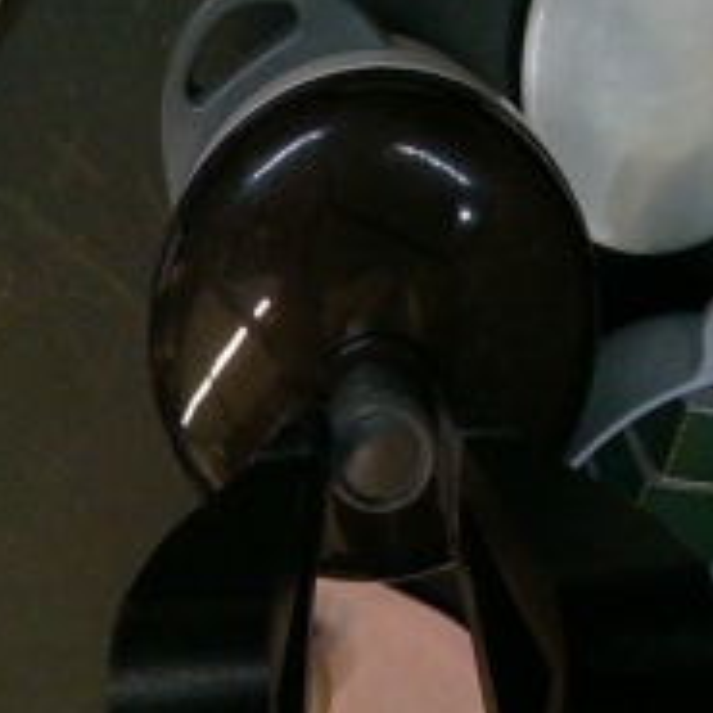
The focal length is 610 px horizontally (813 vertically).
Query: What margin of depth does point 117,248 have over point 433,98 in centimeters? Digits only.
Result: 8.6
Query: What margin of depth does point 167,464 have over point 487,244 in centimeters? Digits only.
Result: 11.6
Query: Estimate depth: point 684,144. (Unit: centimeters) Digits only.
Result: 19.8
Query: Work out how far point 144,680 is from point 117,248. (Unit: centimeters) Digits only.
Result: 16.0
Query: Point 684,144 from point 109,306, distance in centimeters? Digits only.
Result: 20.2
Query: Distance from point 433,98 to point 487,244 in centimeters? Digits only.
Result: 2.6
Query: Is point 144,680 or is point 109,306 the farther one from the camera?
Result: point 109,306
